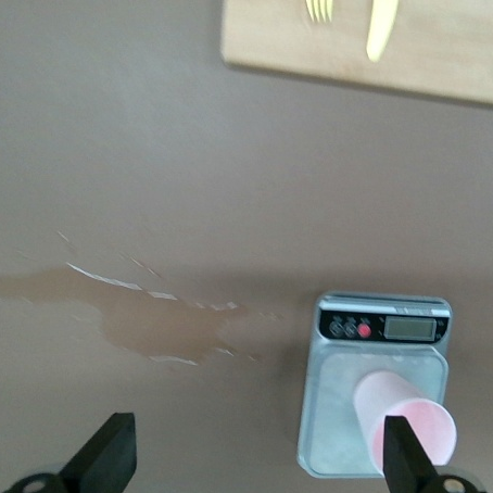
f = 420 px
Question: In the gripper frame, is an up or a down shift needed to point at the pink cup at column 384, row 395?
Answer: Down.

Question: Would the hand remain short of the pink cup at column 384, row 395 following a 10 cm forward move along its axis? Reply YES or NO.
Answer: YES.

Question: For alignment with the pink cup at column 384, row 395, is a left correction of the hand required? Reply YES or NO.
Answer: NO.

